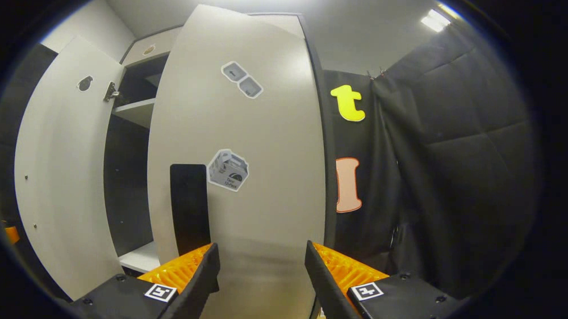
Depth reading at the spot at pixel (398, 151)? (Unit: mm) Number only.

867

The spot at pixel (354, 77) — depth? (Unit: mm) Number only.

1043

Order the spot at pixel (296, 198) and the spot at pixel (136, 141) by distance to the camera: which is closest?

spot at pixel (296, 198)

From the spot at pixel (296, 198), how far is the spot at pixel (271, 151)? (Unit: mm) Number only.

80

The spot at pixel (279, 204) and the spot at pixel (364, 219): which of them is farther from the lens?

spot at pixel (364, 219)

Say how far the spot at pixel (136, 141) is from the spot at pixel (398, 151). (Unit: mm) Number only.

1165

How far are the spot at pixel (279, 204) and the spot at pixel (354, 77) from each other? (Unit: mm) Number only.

1174

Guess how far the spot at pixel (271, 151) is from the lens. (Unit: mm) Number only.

242

